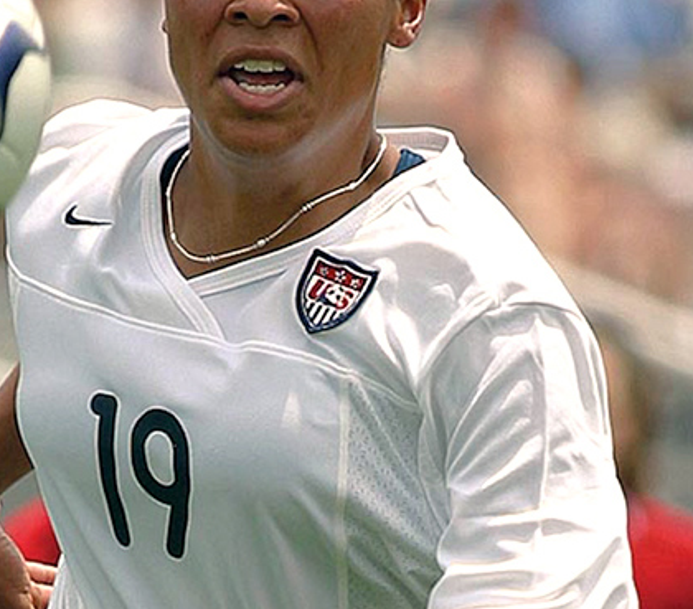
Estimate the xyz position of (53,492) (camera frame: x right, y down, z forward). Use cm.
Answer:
(-39, 25, 747)

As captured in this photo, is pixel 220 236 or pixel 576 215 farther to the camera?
pixel 576 215

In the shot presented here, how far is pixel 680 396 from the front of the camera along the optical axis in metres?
21.2

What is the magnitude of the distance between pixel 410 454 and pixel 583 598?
426 mm

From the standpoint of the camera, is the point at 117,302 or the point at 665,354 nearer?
the point at 117,302

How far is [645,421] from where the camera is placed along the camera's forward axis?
43.5ft

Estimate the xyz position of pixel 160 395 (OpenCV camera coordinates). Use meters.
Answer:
(-0.24, 0.12, 7.07)

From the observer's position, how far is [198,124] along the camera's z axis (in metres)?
7.26

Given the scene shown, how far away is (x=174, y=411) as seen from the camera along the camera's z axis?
702 centimetres

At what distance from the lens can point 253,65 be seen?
22.8ft

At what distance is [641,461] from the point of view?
13.2 meters

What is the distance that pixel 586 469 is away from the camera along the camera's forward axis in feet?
21.7

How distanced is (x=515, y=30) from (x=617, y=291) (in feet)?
3.94

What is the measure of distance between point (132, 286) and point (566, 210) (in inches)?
507

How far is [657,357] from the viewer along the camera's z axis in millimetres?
20135

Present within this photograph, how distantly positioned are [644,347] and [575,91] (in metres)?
1.68

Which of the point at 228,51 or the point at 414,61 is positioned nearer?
the point at 228,51

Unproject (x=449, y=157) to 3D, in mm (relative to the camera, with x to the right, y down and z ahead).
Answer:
(137, -195, 7357)

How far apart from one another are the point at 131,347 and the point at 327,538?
1.57 feet

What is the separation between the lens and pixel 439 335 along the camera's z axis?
6.71 m

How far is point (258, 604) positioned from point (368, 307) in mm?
434
